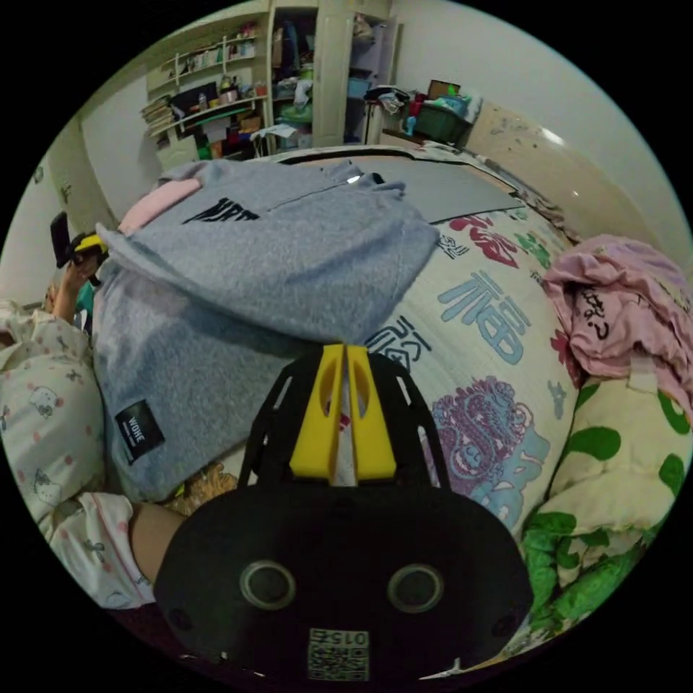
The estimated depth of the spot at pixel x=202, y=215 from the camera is 0.46 meters.
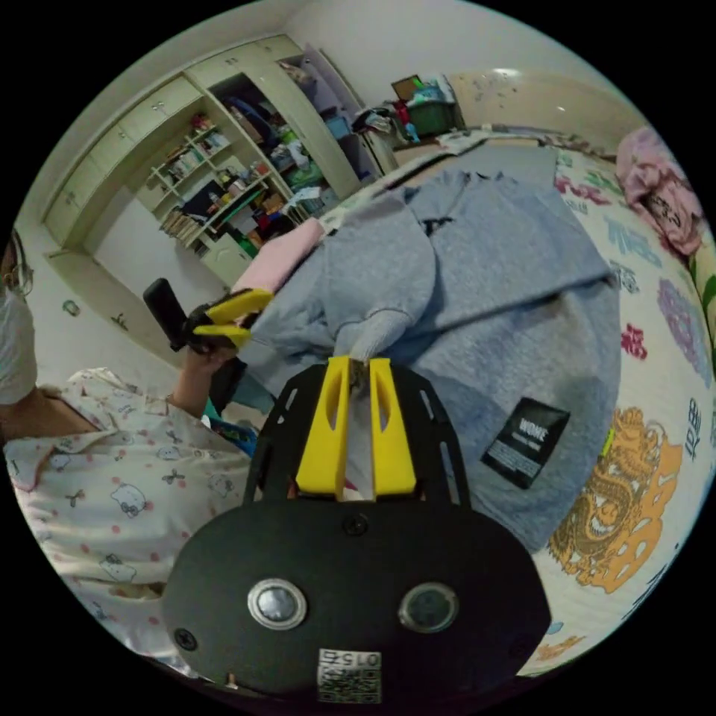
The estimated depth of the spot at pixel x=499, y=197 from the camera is 0.43 meters.
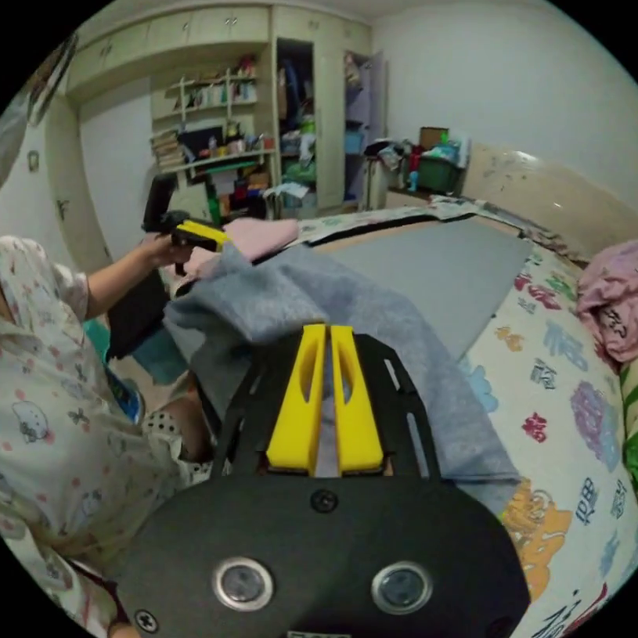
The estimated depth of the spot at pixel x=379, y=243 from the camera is 0.88 meters.
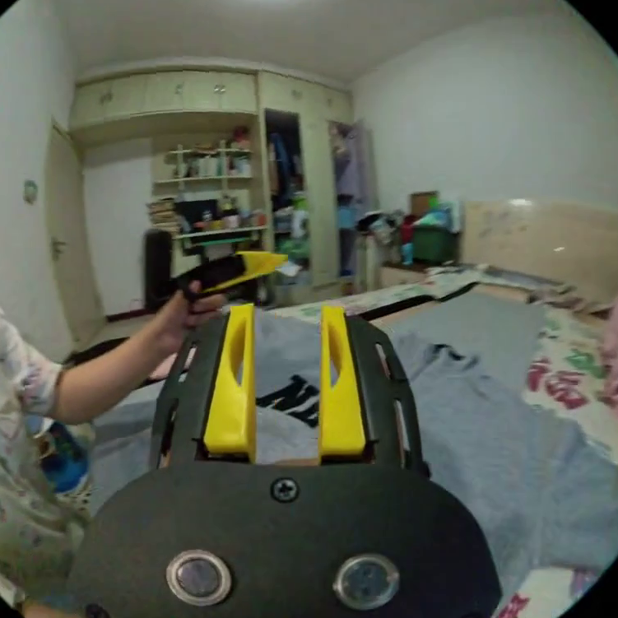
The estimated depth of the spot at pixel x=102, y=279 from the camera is 3.09 meters.
